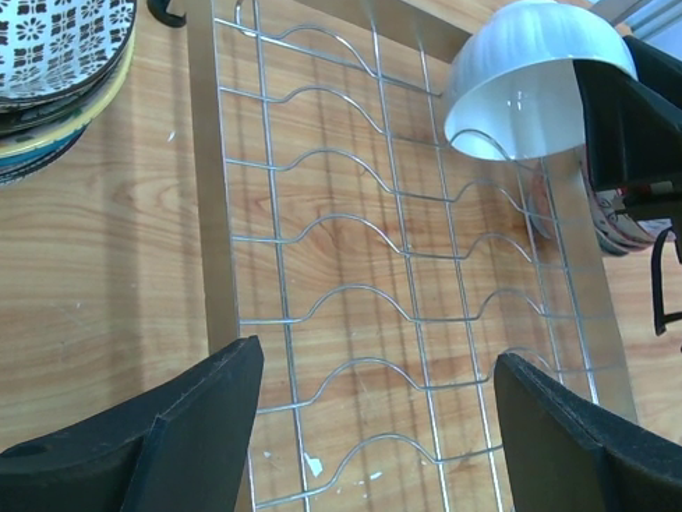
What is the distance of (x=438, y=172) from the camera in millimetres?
421

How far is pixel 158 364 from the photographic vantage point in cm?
25.8

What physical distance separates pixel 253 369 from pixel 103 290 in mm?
142

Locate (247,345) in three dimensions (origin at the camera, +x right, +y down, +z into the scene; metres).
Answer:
(-0.024, 0.023, 0.141)

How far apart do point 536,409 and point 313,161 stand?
0.883 ft

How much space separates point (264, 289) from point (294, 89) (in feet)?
0.455

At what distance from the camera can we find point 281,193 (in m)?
0.330

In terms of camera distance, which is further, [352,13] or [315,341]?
[352,13]

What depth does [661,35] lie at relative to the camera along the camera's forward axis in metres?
0.793

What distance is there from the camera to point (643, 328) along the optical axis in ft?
1.776

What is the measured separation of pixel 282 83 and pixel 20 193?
0.561 feet

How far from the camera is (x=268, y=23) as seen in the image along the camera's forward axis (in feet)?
1.202

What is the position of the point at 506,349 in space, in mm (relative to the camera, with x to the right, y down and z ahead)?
(127, 71, 404)

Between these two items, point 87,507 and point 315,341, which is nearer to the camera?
point 87,507

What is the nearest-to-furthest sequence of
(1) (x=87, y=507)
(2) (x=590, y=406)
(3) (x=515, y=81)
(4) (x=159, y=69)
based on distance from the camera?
(1) (x=87, y=507) → (2) (x=590, y=406) → (4) (x=159, y=69) → (3) (x=515, y=81)

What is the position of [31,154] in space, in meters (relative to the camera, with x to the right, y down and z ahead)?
(-0.094, -0.031, 0.174)

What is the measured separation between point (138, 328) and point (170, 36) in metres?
0.168

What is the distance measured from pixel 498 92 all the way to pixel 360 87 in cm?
10.0

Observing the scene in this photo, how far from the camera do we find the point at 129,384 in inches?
9.77

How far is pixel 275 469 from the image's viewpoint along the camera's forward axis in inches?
10.77

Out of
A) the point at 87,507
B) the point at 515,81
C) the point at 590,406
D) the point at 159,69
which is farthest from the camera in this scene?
the point at 515,81

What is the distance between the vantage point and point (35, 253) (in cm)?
24.5
